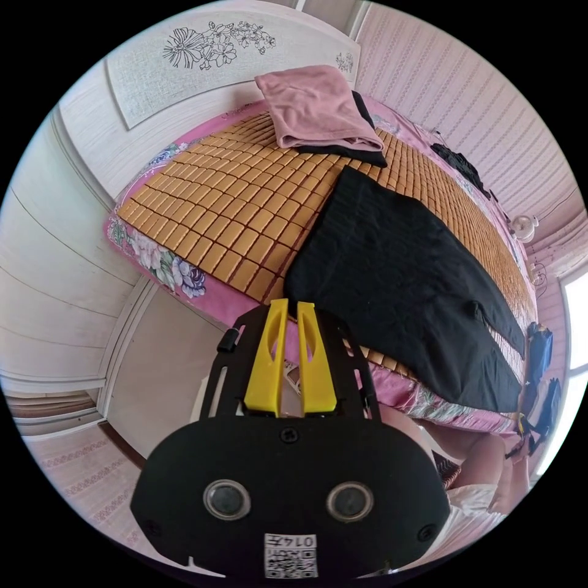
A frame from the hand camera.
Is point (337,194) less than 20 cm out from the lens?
no

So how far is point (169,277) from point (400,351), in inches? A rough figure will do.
about 18 in

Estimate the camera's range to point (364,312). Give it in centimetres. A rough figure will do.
about 27 cm

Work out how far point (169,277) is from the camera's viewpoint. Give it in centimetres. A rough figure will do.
about 28 cm

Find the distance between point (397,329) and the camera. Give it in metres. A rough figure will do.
about 0.27 m

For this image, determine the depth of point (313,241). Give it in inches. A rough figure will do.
about 11 in

